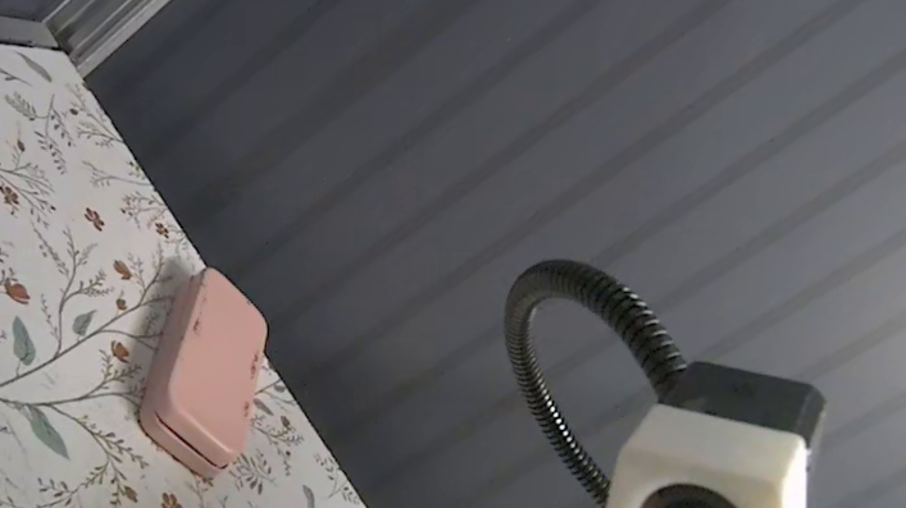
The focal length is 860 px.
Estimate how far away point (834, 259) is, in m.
0.694
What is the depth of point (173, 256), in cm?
67.6
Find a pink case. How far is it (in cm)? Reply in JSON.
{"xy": [199, 393], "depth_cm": 56.0}
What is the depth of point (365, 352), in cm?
77.8
